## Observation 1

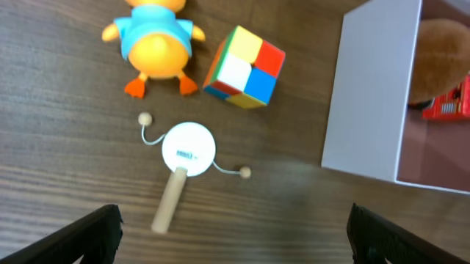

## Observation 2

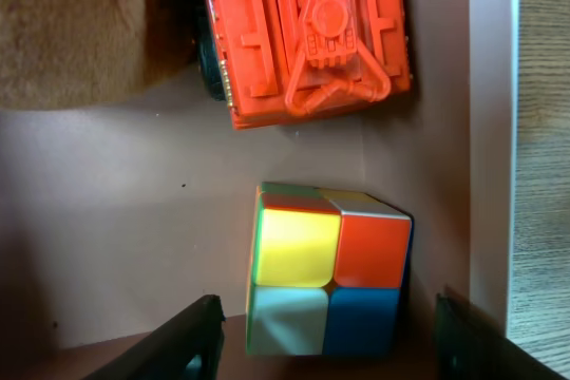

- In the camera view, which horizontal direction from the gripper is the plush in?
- left
